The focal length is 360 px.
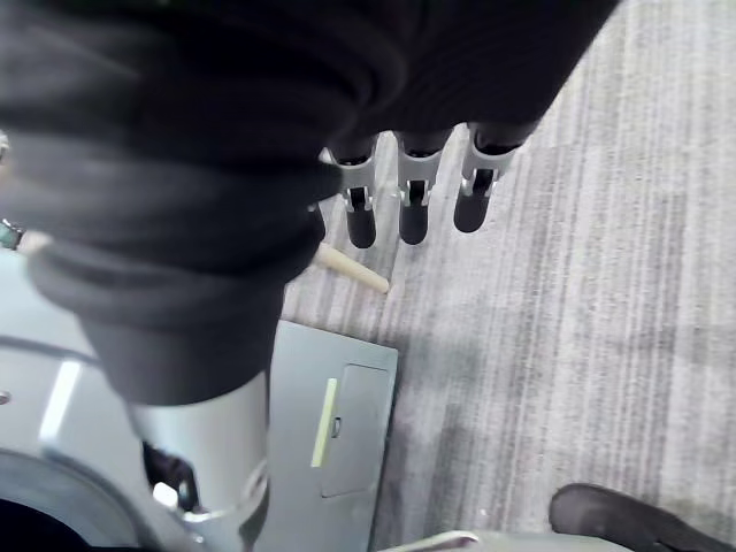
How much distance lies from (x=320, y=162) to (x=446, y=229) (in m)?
0.505

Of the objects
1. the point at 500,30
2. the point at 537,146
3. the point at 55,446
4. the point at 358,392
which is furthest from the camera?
the point at 537,146

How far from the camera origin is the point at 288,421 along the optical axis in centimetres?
34.3

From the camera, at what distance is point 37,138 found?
0.140ft

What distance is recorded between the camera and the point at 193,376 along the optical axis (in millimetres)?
62

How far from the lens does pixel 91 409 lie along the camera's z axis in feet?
0.777

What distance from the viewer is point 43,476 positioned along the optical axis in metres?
0.217

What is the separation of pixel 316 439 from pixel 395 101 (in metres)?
0.349

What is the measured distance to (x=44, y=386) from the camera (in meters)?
0.222

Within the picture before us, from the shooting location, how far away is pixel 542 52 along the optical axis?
2.64 inches

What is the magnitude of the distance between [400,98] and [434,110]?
1.1cm

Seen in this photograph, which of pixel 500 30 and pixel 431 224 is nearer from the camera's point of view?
pixel 500 30

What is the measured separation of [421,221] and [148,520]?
27.7 centimetres

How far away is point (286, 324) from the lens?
1.161 ft

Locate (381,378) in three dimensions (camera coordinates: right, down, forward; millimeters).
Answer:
(39, 108, 457)

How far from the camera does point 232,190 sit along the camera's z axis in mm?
50

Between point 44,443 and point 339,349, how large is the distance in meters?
0.253

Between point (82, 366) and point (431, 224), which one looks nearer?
point (82, 366)

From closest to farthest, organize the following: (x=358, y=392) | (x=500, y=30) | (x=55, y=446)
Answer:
(x=500, y=30)
(x=55, y=446)
(x=358, y=392)

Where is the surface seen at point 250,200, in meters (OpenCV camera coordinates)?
(-0.014, -0.013, 0.052)

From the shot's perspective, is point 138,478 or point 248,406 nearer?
point 248,406

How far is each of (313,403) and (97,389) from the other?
0.187 m

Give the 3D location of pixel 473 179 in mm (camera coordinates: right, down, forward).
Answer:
(50, -46, 147)
